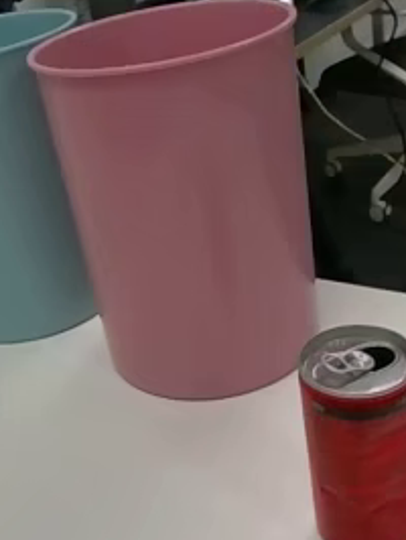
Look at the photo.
1. i need the depth for the pink bin at [189, 191]
44.3 cm
2. How far apart are the small red aluminum can at [364, 447] and the surface at [41, 163] in real space, point to point?
31.0 cm
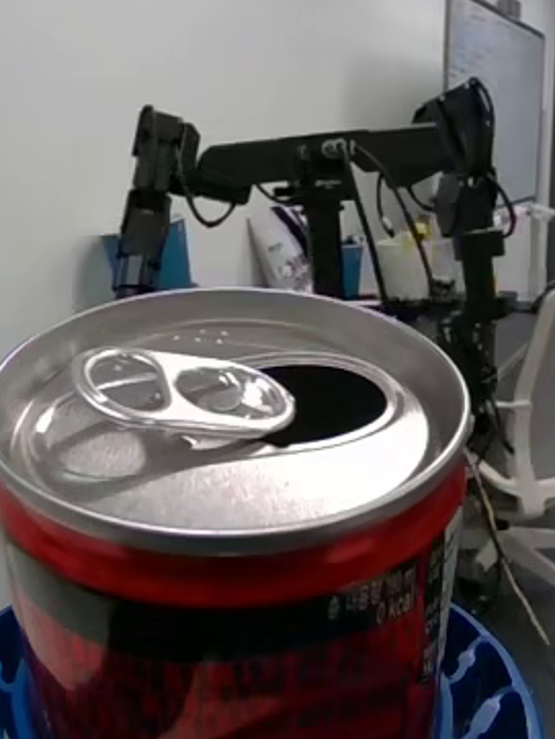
3. i need the depth for the surface at [289, 21]
253.4 cm
4. How far apart are the surface at [267, 119] and the surface at [513, 500] in real space, point to point?
133.4 cm
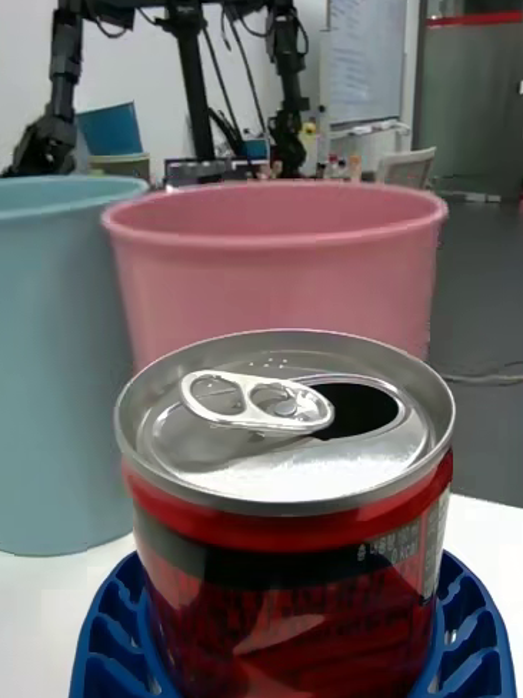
5. i need the depth for the surface at [307, 279]
20.9 cm
6. How far apart are the surface at [307, 279] and the surface at [296, 321] in real space, point to point?
1.7 cm
